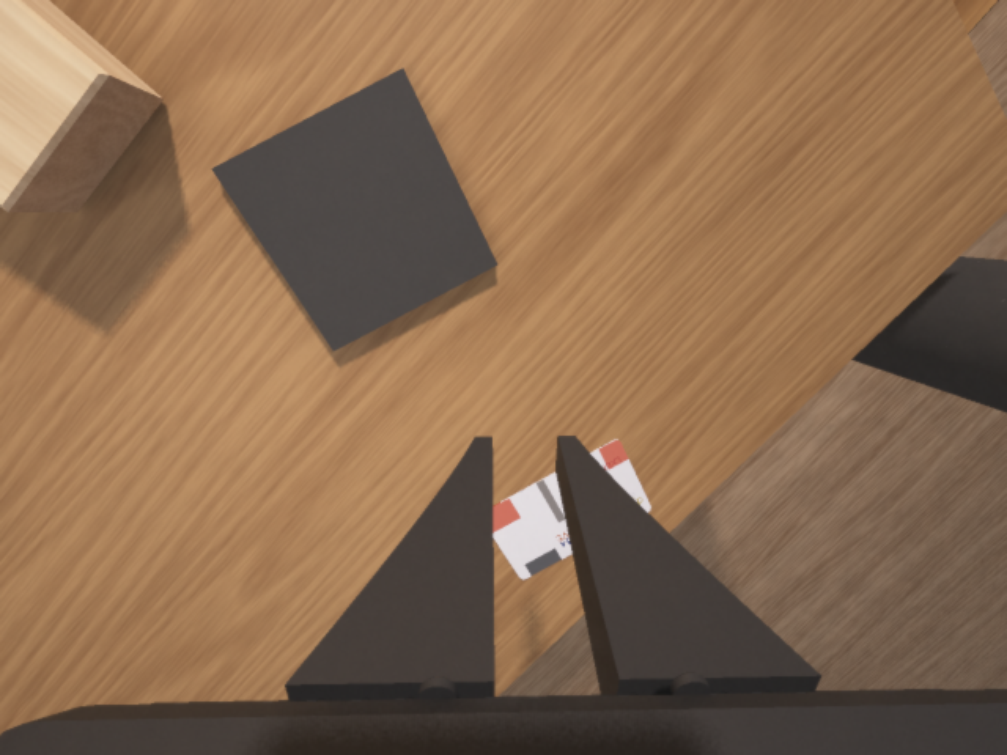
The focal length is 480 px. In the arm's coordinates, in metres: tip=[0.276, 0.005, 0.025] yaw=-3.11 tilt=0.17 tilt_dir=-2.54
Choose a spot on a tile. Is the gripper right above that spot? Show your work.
Tile: pixel (359, 211)
Where the gripper would land: (482, 358)
Offset right in the image ≈ -0.051 m
Offset up in the image ≈ 0.066 m
Image right, in the arm's axes = (cos(yaw), sin(yaw)) = (cos(-3.11), sin(-3.11)) = (-1.000, -0.032)
Image up, in the arm's axes = (-sin(yaw), cos(yaw)) = (0.032, -1.000)
Move = offset right × image right + offset up × image up = -0.051 × (-1.000, -0.032) + 0.066 × (0.032, -1.000) = (0.053, -0.064) m
Target = tip + move = (0.276, 0.005) + (0.053, -0.064) = (0.329, -0.059) m
Length of the move = √(0.053² + (-0.064)²) = 0.083 m
Lined up (within 0.02 m)? 0.083 ≥ 0.02, so no
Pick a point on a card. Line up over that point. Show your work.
Card: pixel (542, 518)
Where the gripper would land: (482, 358)
Offset right in the image ≈ 0.033 m
Offset up in the image ≈ -0.094 m
Image right, in the arm's axes = (cos(yaw), sin(yaw)) = (cos(-3.11), sin(-3.11)) = (-1.000, -0.032)
Image up, in the arm's axes = (-sin(yaw), cos(yaw)) = (0.032, -1.000)
Move = offset right × image right + offset up × image up = 0.033 × (-1.000, -0.032) + (-0.094) × (0.032, -1.000) = (-0.036, 0.093) m
Target = tip + move = (0.276, 0.005) + (-0.036, 0.093) = (0.240, 0.098) m
Length of the move = √((-0.036)² + 0.093²) = 0.100 m
Lined up to begin with (within 0.02 m)? 0.100 ≥ 0.02, so no
